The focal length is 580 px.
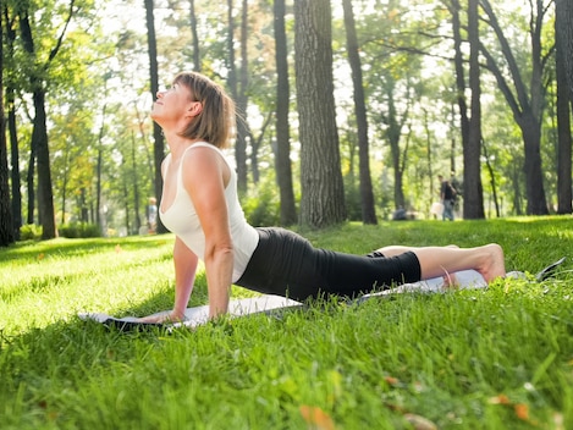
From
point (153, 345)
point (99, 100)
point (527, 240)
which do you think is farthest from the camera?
point (99, 100)

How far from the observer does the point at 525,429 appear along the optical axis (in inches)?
59.5

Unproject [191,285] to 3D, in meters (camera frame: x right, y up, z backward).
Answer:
(-0.71, -0.52, -4.35)

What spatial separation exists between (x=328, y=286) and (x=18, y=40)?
18.8 metres

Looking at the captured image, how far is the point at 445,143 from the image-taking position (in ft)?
164

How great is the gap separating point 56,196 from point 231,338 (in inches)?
1850

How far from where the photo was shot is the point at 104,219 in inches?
2693

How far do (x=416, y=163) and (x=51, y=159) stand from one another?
27384 millimetres

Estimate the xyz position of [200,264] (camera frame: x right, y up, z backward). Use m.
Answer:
(-1.25, -0.72, -8.54)

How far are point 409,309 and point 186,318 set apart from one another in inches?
68.2

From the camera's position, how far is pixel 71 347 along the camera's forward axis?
3.08 metres

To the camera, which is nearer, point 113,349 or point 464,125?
point 113,349

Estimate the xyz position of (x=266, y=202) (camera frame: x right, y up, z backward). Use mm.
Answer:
(-742, 486, -22068)

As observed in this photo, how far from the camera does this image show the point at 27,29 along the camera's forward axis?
817 inches

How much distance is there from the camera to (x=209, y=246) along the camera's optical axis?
360 centimetres

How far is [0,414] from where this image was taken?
1960 mm

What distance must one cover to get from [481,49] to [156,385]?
20327mm

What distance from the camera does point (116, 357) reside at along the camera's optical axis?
2.92m

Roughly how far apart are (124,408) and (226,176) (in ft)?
6.70

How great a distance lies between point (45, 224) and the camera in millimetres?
19343

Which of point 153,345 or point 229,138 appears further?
point 229,138

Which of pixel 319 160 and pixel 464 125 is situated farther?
pixel 464 125

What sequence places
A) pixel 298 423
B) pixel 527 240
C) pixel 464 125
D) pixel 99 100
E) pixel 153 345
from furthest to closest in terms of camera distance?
pixel 99 100, pixel 464 125, pixel 527 240, pixel 153 345, pixel 298 423
